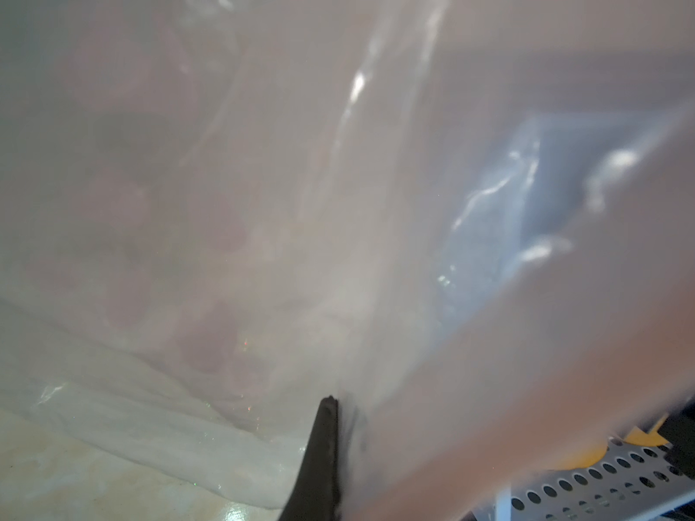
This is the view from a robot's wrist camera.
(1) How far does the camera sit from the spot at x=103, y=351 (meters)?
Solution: The spot at x=103, y=351 sits about 0.174m away.
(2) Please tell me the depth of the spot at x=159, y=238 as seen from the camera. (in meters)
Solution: Close to 0.171m.
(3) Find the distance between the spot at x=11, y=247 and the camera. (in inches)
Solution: It's 5.9in away.
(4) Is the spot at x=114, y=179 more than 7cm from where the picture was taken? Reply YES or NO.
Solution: YES
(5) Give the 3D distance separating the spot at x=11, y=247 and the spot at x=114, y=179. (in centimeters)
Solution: approx 6.3cm
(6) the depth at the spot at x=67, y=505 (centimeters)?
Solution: 18.6cm or so.
